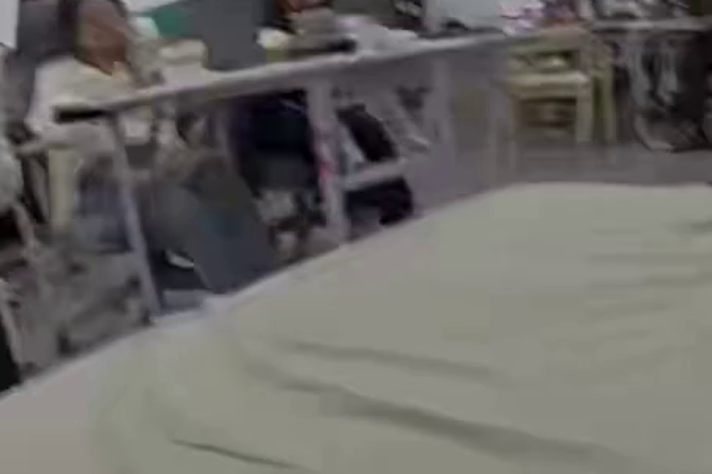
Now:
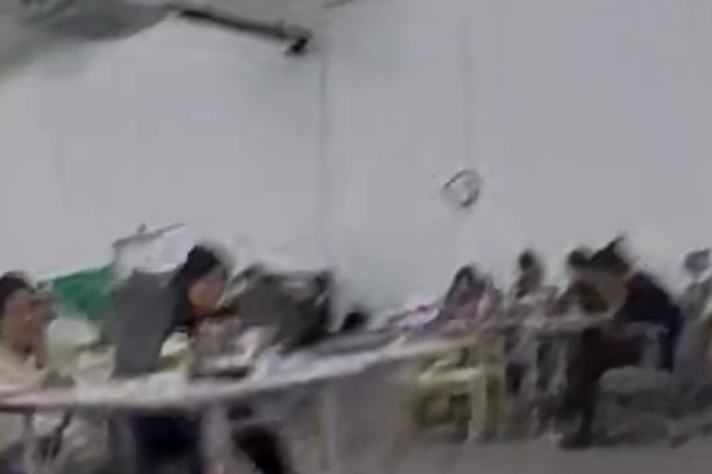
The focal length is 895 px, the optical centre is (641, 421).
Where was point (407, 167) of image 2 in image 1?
out of view
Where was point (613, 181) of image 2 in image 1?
out of view
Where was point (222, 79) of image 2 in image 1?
out of view
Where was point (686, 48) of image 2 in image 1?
out of view
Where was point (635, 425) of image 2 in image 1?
out of view
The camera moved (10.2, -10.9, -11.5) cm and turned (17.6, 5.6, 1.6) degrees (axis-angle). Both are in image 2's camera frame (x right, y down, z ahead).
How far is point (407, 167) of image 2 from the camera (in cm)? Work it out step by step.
Match in image 1: out of view, so can't triangulate
Depth by eye ≈ 844.3 cm
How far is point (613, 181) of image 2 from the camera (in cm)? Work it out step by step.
Match in image 1: out of view, so can't triangulate
Depth by eye ≈ 770.1 cm
